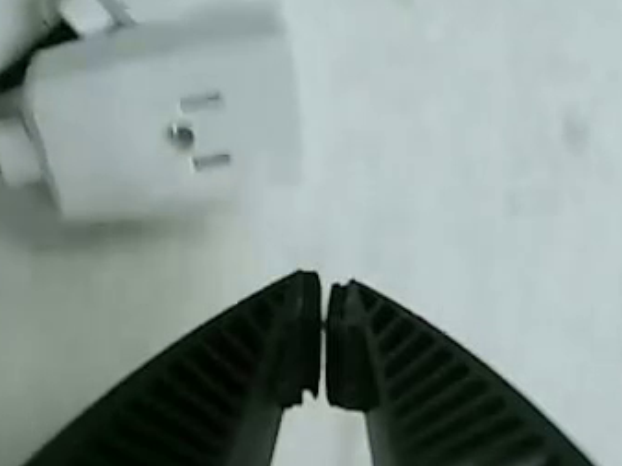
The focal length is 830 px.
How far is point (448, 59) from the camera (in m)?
0.19
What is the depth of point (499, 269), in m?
0.18
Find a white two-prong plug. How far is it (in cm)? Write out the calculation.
Position in the image: (144, 120)
Edge pixels: (126, 27), (164, 213)
Size in pixels = √((164 − 126)² + (213 − 27)²) = 190 px
Physical size ≈ 3.4 cm
Distance = focal length × physical size ÷ size in pixels = 830 × 3.4 ÷ 190 = 14.9 cm
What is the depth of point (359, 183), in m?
0.18
